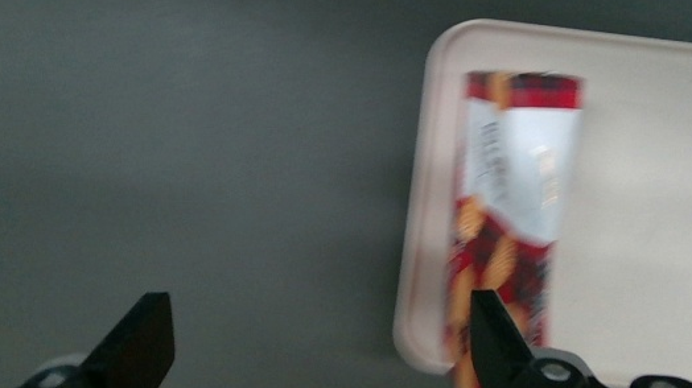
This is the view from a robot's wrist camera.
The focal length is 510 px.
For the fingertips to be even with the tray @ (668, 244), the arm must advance 21.3 cm.
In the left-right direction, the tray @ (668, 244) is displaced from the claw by 25.2 cm right.
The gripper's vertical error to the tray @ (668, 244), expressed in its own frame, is 7.0 cm down.
